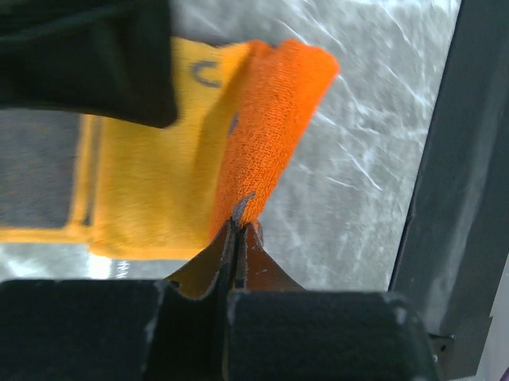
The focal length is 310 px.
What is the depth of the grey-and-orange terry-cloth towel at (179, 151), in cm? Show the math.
Physical span ~ 13.8 cm
Opposite edges: (122, 258), (238, 43)
Span in the image = sqrt((238 - 122)**2 + (258 - 43)**2) = 244 px
Depth = focal length * physical span / span in the image = 310 * 13.8 / 244 = 17.5 cm
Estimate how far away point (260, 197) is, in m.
0.14
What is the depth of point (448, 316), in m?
0.28
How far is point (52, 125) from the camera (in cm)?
16.6
